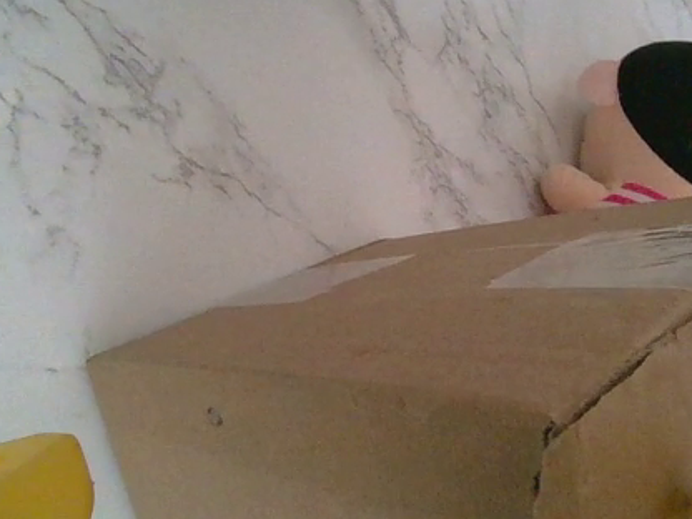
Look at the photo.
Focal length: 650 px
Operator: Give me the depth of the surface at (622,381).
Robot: around 82mm
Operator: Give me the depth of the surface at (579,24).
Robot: around 389mm
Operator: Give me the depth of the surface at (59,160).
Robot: around 201mm
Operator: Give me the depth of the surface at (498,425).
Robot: around 86mm
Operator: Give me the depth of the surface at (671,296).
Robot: around 102mm
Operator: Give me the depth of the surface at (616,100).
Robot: around 333mm
